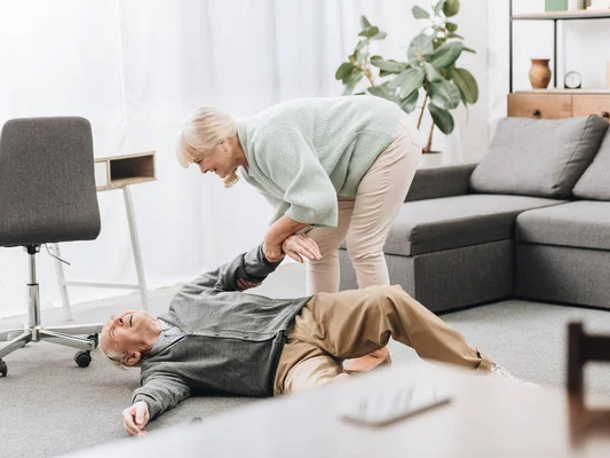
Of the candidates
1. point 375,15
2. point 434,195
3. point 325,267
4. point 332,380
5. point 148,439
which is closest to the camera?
point 148,439

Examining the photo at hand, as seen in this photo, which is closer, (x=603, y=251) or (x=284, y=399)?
(x=284, y=399)

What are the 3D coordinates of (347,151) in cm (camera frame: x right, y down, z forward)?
(13, -25, 324)

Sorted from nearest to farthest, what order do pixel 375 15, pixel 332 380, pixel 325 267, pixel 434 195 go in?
pixel 332 380 < pixel 325 267 < pixel 434 195 < pixel 375 15

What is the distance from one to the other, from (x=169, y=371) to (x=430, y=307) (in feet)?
4.95

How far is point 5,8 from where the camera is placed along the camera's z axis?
15.3 ft

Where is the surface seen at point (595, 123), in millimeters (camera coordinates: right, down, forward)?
(1408, -513, 4949)

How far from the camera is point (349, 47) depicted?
6184mm

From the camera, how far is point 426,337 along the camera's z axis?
9.49 feet

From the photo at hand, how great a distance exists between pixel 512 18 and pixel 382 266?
306 cm

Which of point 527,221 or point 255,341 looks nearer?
point 255,341

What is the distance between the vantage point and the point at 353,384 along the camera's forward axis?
4.65ft

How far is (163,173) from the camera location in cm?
533

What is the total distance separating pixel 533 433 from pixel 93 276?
4111mm

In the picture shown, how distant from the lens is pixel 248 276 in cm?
326

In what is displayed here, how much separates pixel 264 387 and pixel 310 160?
691 millimetres

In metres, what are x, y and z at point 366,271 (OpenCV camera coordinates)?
(0.20, 0.14, 3.37)

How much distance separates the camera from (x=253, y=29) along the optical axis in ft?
18.5

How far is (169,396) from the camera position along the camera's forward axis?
3015 millimetres

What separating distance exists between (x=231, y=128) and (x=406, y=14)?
11.5 ft

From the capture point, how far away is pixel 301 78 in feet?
19.4

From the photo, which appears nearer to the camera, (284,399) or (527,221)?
(284,399)

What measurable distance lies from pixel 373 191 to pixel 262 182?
362 mm
